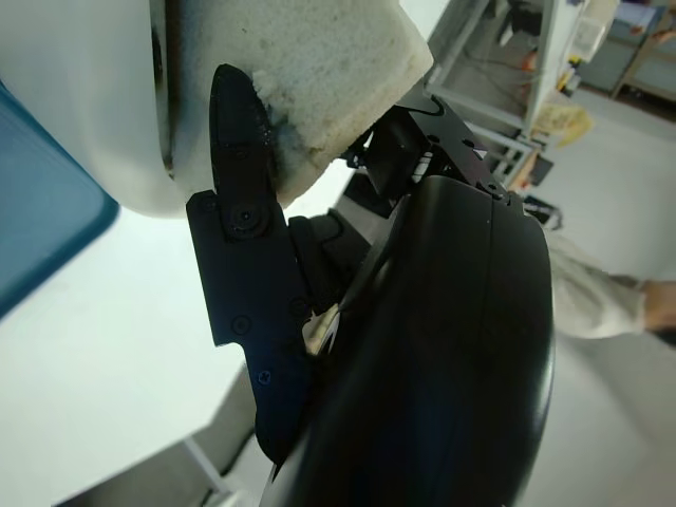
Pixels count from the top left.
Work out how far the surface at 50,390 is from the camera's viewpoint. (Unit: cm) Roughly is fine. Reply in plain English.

Depth: 34 centimetres.

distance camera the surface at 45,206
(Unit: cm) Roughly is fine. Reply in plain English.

It's roughly 24 centimetres from the lens.

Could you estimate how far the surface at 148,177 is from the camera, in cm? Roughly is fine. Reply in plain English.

Estimated at 12 centimetres.

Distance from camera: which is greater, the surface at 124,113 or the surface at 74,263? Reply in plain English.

I think the surface at 74,263.

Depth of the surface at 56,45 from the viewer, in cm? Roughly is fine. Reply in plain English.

That's 9 centimetres.

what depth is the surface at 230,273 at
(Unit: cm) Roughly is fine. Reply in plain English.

7 centimetres, roughly.

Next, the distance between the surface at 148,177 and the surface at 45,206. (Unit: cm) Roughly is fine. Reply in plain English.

approx 19 centimetres

